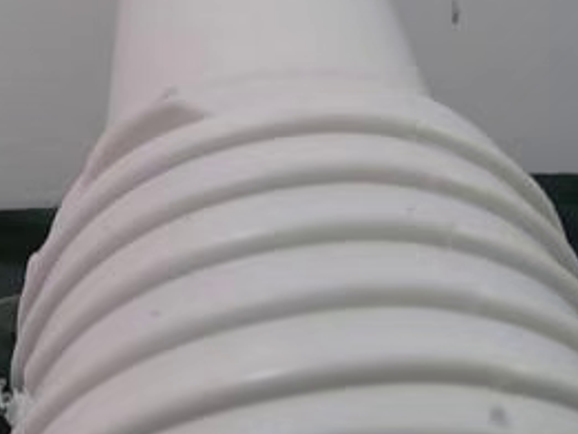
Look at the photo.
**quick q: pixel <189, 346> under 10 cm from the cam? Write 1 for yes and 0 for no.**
1

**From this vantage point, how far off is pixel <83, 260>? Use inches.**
2.5 in

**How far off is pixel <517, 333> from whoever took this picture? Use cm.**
5.9 cm

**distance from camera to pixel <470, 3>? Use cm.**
52.6 cm

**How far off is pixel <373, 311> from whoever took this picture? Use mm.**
56 mm

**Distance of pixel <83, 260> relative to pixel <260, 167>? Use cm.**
1.5 cm

